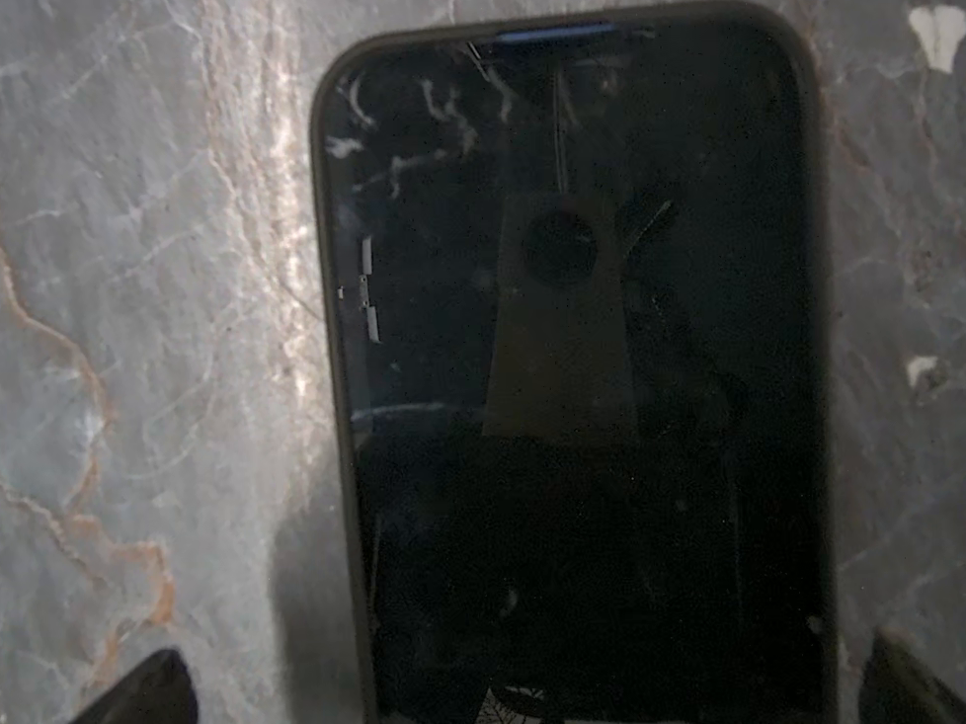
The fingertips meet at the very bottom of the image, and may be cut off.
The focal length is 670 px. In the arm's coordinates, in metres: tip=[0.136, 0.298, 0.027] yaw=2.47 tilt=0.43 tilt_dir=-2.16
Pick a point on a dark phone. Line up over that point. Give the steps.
Dark phone: pixel (574, 356)
Where the gripper would land: (516, 646)
Offset right in the image ≈ 0.009 m
Offset up in the image ≈ 0.043 m
Image right, in the arm's axes = (cos(yaw), sin(yaw)) = (cos(2.47), sin(2.47)) = (-0.783, 0.622)
Image up, in the arm's axes = (-sin(yaw), cos(yaw)) = (-0.622, -0.783)
Move = offset right × image right + offset up × image up = 0.009 × (-0.783, 0.622) + 0.043 × (-0.622, -0.783) = (-0.034, -0.028) m
New position = tip + move = (0.136, 0.298) + (-0.034, -0.028) = (0.102, 0.270) m
Length of the move = √((-0.034)² + (-0.028)²) = 0.044 m
Already lined up (within 0.02 m)? 0.044 ≥ 0.02, so no
